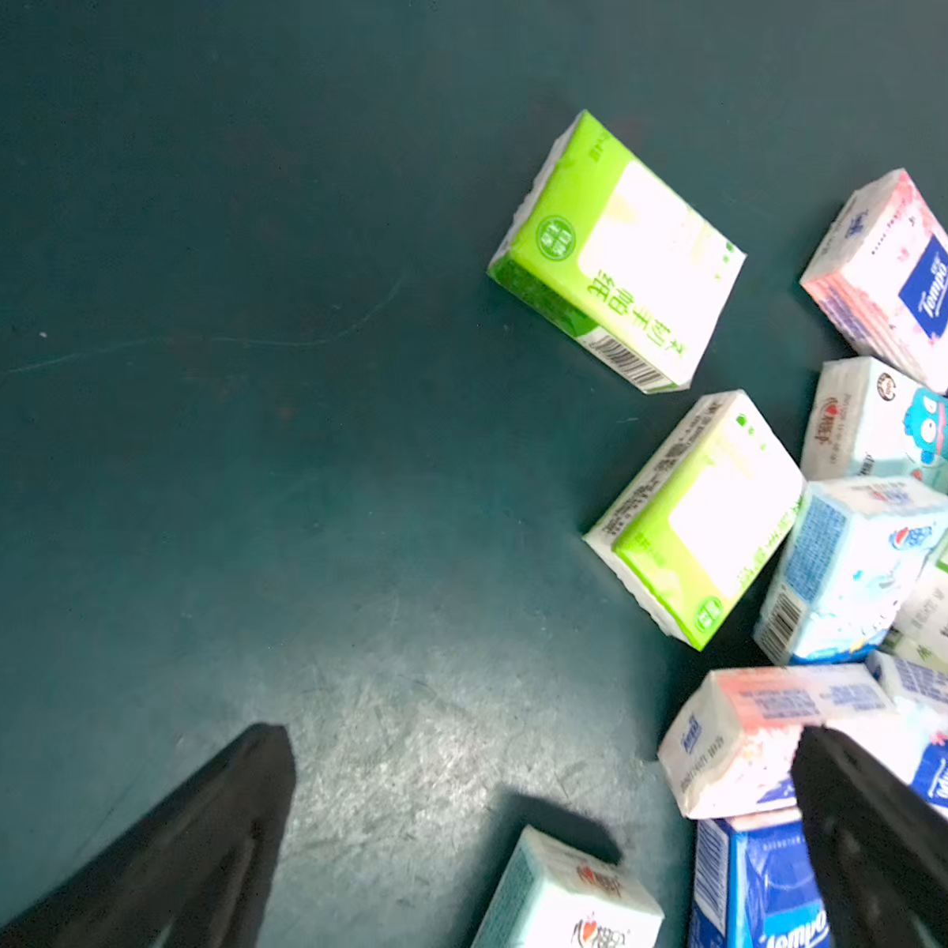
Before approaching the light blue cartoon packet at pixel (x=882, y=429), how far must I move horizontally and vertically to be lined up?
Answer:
132 millimetres right, 5 millimetres up
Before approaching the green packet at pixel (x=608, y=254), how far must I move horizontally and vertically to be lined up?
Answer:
19 millimetres right, 67 millimetres up
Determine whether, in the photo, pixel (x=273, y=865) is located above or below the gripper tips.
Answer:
below
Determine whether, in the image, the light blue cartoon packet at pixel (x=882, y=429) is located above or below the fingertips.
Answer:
above
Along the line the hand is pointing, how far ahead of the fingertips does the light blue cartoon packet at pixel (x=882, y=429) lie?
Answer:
129 millimetres
